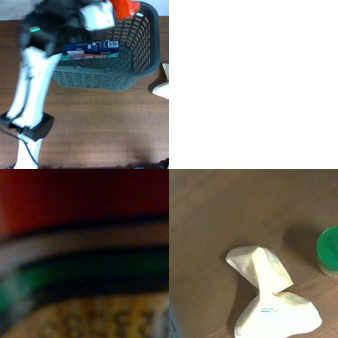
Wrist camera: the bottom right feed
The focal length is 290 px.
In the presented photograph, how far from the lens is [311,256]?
0.521 meters

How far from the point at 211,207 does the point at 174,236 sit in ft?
0.334

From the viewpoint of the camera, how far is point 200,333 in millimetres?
531

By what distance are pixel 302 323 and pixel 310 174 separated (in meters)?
0.283

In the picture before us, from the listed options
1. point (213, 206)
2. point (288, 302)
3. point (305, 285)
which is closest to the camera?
point (288, 302)

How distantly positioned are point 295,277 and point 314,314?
0.078 m

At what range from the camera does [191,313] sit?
544mm

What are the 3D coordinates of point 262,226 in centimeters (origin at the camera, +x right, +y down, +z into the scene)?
(1.6, -5.3, 55.7)

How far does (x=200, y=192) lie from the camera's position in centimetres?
61.0

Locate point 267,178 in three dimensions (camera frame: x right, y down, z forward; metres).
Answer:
(0.027, -0.152, 0.581)

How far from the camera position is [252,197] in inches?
22.76

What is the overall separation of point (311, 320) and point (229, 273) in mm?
173

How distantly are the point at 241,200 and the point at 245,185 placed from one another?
0.036m

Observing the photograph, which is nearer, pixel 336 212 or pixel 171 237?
pixel 336 212

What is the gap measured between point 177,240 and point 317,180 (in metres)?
0.307

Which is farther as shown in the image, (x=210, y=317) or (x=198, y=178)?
(x=198, y=178)

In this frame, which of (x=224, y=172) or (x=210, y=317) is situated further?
(x=224, y=172)

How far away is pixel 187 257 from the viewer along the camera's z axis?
22.75 inches

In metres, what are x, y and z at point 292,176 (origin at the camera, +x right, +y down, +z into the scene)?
(0.076, -0.151, 0.569)

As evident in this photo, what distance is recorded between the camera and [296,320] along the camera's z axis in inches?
18.17

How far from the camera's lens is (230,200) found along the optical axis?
588mm

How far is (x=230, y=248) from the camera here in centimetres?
56.1

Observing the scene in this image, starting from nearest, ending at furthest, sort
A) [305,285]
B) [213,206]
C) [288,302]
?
[288,302] < [305,285] < [213,206]
